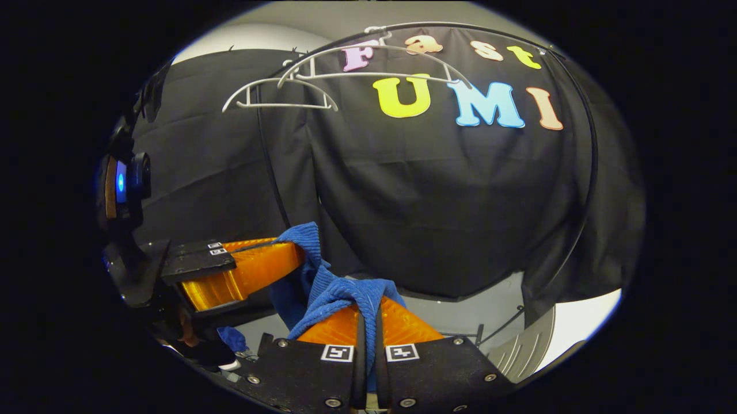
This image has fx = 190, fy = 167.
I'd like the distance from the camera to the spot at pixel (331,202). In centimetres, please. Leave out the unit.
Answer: 105.4
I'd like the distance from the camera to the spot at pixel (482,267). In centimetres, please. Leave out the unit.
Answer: 88.9
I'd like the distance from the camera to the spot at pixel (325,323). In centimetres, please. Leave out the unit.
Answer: 9.5
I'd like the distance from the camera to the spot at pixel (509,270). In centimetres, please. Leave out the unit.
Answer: 88.6
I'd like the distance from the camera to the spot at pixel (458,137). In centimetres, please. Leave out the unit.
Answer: 68.8
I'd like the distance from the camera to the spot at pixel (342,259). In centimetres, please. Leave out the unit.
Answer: 125.4
